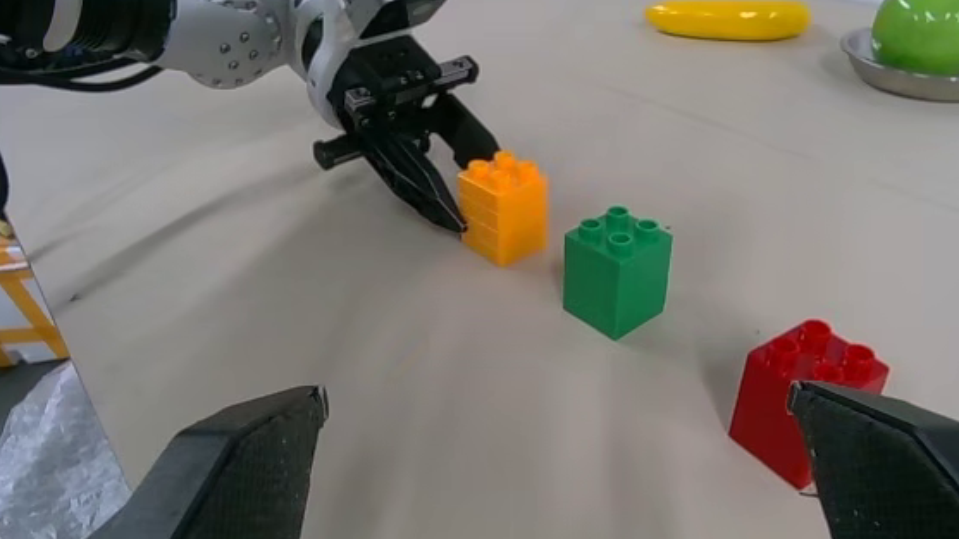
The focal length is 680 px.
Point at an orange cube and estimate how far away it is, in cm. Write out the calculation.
Position in the image: (501, 190)
Edges: (502, 152), (502, 264)
Span in pixels = 264 - 152 = 112 px
True span: about 5.2 cm
Distance = focal length * true span / span in pixels = 680 * 5.2 / 112 = 31.6 cm
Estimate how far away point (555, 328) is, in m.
0.294
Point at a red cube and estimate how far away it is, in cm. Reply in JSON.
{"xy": [808, 352], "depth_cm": 21.7}
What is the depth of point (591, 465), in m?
0.234
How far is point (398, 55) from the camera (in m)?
0.349
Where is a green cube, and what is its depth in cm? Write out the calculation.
Position in the image: (617, 254)
Edges: (613, 338), (619, 207)
Span in pixels = sqrt((619 - 613)^2 + (338 - 207)^2) = 131 px
True span: about 5.3 cm
Distance = focal length * true span / span in pixels = 680 * 5.3 / 131 = 27.5 cm
